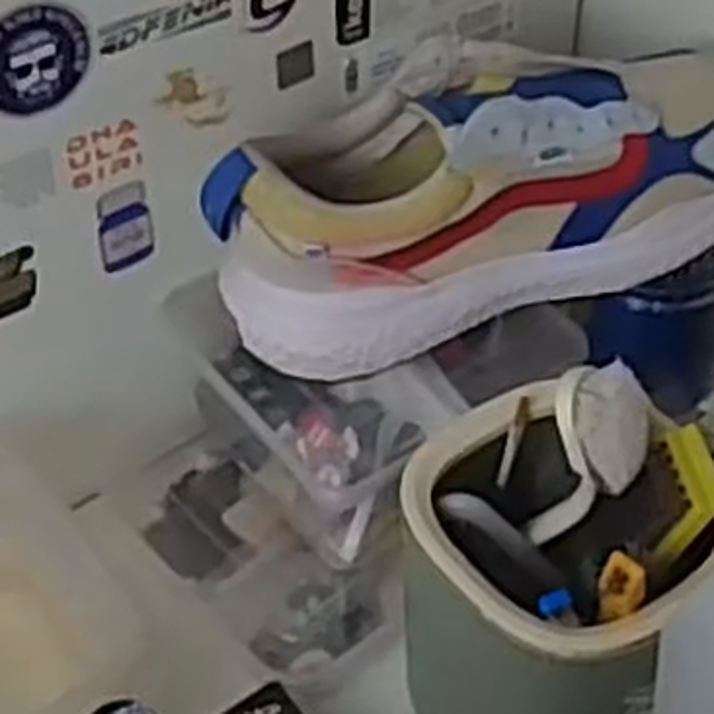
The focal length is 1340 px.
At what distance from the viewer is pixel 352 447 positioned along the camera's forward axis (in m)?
0.66

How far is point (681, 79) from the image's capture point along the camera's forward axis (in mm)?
647

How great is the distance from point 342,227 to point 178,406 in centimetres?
17.1

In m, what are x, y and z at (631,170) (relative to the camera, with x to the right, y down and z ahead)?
(0.129, -0.088, 0.619)

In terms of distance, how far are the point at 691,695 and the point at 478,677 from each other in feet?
0.40

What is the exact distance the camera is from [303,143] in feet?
2.00

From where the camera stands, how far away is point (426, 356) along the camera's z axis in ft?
2.17

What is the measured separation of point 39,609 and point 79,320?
13.3cm

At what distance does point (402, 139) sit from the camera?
2.120ft

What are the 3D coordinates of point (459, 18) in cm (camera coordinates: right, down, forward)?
(5.5, -18.3, 70.8)

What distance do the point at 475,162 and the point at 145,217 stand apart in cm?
16.5

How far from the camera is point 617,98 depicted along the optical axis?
2.084 ft

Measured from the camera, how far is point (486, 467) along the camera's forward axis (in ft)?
1.91

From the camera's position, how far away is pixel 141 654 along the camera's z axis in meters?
0.63

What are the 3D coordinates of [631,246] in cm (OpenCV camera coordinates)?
(13.0, -5.2, 62.5)

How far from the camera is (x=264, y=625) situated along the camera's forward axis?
0.66 m
